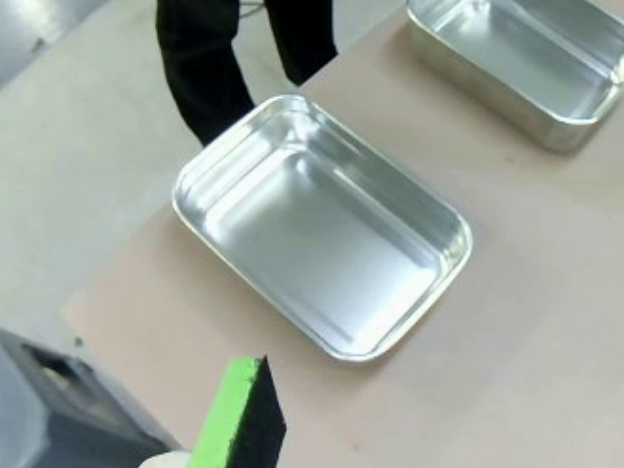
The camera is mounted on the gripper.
1. Would the surface at x=90, y=154 be more than 390 cm from the camera in this shot?
nope
2. If you measured from the camera, would the surface at x=351, y=35 or the surface at x=171, y=298 be closer?
surface at x=171, y=298
3. Would you say the surface at x=228, y=99 lies more than 300 cm from where the camera is?
nope
4. Along the viewing direction, how far away is the surface at x=367, y=287? (Unit: cm) Leave out the unit.
49.0
5. how far away is the surface at x=380, y=175 from the camera in this shot
(Unit: cm) Leave out the unit.
48.1
